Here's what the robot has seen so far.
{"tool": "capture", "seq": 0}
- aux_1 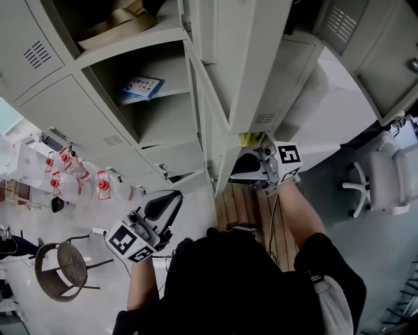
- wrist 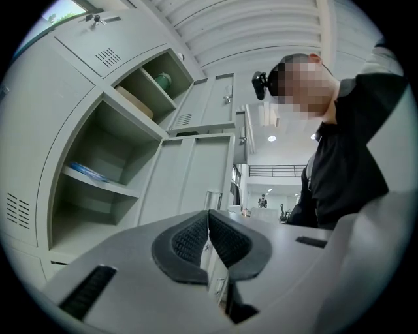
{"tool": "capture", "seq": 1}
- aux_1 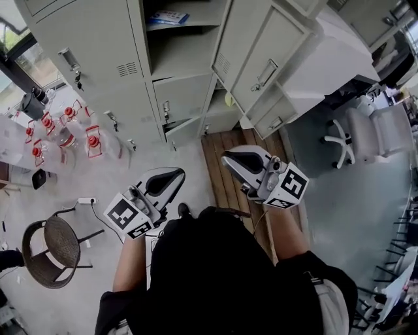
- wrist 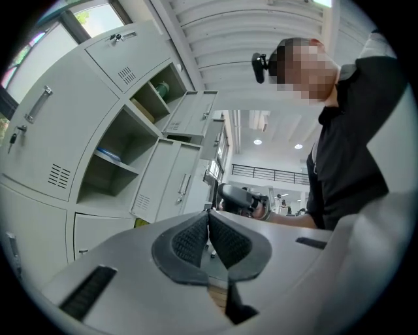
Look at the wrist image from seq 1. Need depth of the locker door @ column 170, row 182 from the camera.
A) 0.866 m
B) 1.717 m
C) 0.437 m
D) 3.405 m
C) 0.437 m

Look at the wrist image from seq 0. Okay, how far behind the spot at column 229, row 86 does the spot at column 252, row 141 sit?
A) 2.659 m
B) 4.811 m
B) 4.811 m

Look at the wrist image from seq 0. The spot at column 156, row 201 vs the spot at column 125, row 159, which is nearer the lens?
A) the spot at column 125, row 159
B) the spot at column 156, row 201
B) the spot at column 156, row 201

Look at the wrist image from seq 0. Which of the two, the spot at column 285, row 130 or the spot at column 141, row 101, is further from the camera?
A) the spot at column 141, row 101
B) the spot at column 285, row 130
B) the spot at column 285, row 130

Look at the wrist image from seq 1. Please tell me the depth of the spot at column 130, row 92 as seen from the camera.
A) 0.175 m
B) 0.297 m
B) 0.297 m

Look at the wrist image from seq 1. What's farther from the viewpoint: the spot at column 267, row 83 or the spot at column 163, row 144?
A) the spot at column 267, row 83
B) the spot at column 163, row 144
A) the spot at column 267, row 83

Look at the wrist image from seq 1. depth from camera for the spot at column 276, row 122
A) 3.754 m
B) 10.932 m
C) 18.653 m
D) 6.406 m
A) 3.754 m

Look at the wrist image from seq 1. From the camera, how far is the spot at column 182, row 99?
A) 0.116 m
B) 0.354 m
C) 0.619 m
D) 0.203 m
C) 0.619 m

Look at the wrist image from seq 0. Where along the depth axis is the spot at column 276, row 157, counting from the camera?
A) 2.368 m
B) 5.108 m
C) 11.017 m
B) 5.108 m

